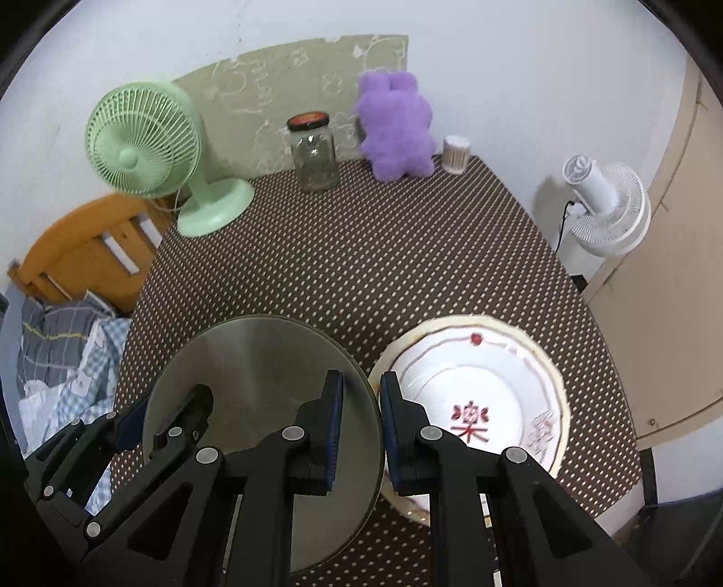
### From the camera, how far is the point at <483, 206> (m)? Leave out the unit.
0.435

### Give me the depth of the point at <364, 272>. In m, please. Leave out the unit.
0.362

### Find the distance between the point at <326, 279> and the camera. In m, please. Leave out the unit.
0.361

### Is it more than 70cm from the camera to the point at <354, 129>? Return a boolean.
false

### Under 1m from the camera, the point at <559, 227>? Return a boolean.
true

